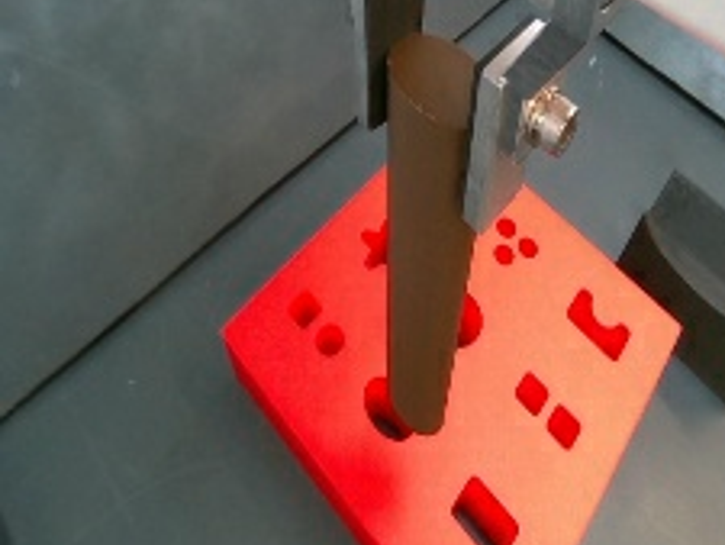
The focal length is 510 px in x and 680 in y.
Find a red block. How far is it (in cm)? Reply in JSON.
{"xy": [478, 524], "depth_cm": 33.0}
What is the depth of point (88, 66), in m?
0.355
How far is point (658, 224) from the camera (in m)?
0.458
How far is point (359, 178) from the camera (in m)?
0.462
